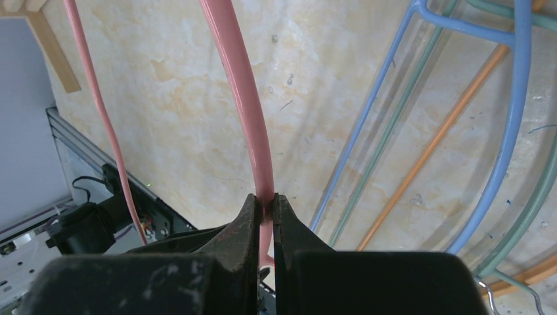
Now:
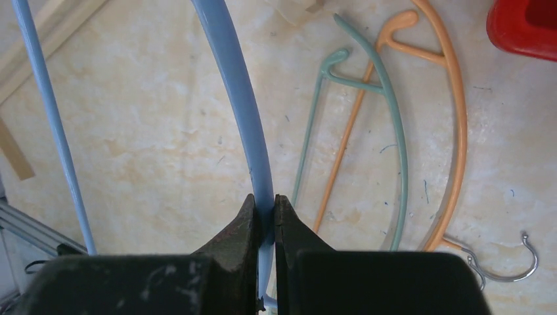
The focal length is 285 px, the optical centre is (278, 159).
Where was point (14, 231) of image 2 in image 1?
[66, 142]
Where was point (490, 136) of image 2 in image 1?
out of view
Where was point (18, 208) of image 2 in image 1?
[68, 121]
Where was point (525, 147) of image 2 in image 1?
out of view
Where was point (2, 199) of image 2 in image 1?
[53, 108]
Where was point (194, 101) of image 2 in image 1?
[264, 22]
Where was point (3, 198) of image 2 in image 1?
[54, 108]
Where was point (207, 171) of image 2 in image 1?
[266, 116]
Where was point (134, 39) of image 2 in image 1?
out of view
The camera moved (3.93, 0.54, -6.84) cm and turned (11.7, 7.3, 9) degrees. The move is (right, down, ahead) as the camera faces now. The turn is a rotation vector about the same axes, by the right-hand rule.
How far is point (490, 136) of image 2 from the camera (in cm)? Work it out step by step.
Match in image 1: out of view, so can't triangulate
Depth by eye ≈ 23.4 cm
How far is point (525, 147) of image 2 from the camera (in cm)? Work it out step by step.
Match in image 1: out of view, so can't triangulate
Depth by eye ≈ 22.7 cm
